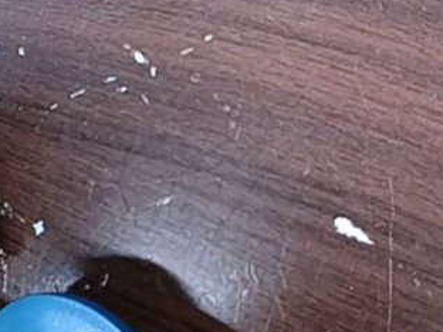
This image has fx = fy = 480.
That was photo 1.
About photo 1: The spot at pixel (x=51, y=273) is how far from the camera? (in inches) 4.6 in.
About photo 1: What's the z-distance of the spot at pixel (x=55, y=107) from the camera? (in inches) 4.6 in.
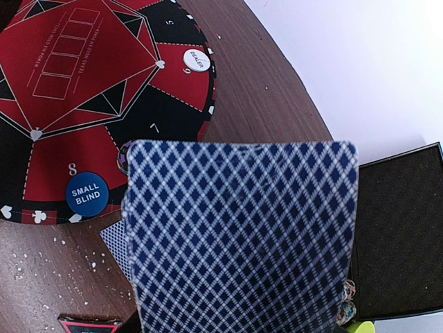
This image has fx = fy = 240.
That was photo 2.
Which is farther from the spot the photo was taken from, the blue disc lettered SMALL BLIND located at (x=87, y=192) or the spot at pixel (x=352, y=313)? The spot at pixel (x=352, y=313).
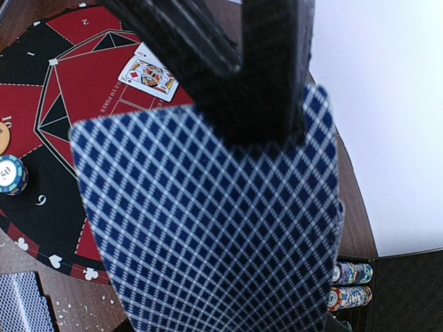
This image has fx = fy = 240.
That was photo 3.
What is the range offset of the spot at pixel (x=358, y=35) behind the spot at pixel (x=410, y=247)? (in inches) 2.3 in.
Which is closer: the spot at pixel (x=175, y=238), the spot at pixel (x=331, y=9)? The spot at pixel (x=175, y=238).
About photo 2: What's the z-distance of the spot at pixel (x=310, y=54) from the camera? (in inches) 18.9 in.
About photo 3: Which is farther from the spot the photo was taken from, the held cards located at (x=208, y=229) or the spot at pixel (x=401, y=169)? The spot at pixel (x=401, y=169).
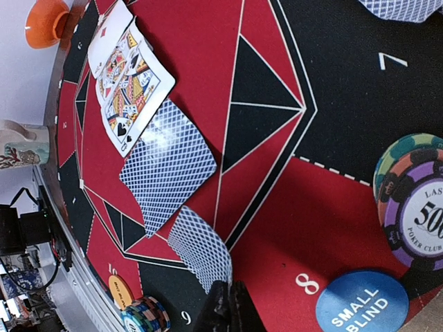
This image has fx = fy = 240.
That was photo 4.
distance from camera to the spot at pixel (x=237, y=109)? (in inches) 4.9 in.
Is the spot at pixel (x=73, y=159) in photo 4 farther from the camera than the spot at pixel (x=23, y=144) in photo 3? Yes.
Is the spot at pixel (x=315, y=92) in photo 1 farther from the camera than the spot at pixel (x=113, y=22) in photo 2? No.
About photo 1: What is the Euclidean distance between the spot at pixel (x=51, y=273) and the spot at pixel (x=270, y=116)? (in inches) 2.6 in.
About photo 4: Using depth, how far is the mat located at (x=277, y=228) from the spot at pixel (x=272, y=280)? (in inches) 1.2 in.
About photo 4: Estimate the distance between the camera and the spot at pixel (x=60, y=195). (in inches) 12.7 in.
